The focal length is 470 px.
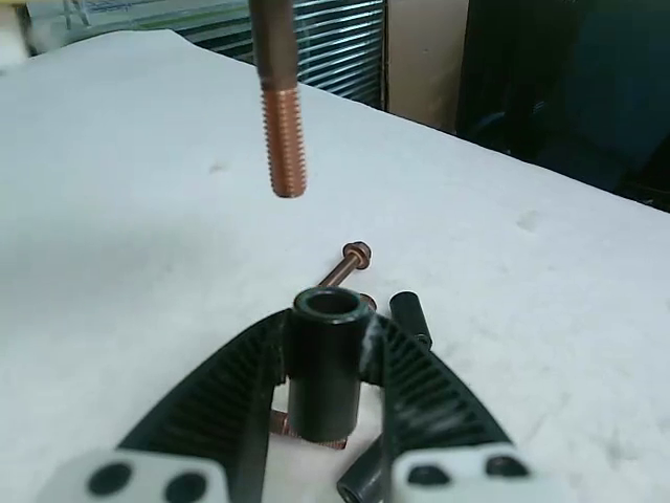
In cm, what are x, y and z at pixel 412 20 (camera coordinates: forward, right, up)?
(113.9, 19.6, 53.2)

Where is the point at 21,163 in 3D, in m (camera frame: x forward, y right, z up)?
(0.394, -0.255, 0.066)

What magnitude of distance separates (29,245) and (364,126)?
1.018ft

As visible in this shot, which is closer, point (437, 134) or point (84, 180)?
point (84, 180)

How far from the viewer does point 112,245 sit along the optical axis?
1.052 feet

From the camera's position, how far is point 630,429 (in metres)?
0.23

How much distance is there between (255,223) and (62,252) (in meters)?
0.13

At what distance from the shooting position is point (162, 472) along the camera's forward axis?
71 mm

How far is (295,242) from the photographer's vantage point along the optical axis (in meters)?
0.34

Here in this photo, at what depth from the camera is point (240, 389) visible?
0.09 meters

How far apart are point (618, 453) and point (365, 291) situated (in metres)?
0.15

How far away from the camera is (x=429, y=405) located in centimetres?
9.1

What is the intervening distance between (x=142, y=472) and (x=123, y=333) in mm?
209

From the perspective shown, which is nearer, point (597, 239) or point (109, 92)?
point (597, 239)

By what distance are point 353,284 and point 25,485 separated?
0.19m

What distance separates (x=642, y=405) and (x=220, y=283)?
240 mm

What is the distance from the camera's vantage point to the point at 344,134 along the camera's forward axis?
46.4cm

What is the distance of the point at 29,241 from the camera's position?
0.32 m

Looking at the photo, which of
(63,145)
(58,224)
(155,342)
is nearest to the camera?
(155,342)

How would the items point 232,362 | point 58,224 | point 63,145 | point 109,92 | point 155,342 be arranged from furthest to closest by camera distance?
point 109,92, point 63,145, point 58,224, point 155,342, point 232,362

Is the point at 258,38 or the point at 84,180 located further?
the point at 84,180

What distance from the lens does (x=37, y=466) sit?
0.661 ft

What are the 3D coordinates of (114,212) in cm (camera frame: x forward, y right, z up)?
(34.9, -15.8, 2.3)
